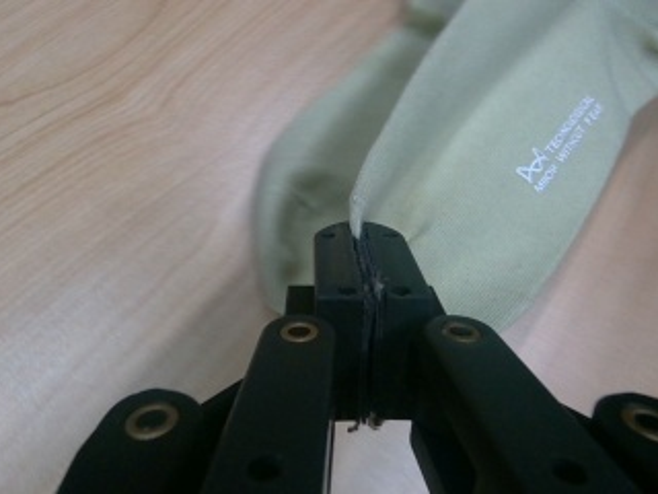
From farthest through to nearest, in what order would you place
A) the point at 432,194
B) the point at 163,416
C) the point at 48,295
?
1. the point at 48,295
2. the point at 432,194
3. the point at 163,416

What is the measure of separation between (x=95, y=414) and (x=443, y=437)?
0.347ft

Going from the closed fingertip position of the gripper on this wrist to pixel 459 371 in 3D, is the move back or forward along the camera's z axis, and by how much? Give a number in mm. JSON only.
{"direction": "back", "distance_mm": 49}

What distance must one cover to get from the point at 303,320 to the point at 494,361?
0.030 m

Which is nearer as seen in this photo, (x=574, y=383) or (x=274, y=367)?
(x=274, y=367)

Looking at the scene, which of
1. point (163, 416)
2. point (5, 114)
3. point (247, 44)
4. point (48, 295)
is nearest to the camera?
point (163, 416)

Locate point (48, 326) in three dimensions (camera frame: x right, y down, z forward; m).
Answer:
(-0.087, 0.025, 0.134)

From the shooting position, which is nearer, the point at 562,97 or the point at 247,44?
the point at 562,97

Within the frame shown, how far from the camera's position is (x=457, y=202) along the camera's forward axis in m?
0.114

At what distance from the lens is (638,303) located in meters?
0.168

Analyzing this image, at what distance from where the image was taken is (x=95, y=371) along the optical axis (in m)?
0.132

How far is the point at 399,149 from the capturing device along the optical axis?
0.397 feet

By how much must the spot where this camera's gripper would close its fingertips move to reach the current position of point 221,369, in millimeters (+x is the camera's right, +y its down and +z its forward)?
(-40, 32, 25)

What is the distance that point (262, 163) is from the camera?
0.547ft

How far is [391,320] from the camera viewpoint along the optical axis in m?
0.077

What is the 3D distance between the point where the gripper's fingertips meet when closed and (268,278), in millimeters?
46

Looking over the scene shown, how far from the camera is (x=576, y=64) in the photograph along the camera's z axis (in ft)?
0.465

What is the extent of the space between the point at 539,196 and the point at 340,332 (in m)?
0.071

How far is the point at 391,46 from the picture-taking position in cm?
19.8

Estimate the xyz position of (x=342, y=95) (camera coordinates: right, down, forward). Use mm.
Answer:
(5, -62, 184)

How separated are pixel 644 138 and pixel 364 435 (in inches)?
7.01

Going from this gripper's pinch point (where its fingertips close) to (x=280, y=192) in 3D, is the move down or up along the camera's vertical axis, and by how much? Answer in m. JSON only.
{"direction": "up", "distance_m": 0.026}

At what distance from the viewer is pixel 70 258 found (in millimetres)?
143

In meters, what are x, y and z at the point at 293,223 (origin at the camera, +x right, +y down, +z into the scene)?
(-0.013, -0.008, 0.157)

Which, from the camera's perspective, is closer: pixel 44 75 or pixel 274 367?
pixel 274 367

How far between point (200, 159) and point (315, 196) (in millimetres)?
45

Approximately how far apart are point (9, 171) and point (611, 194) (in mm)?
231
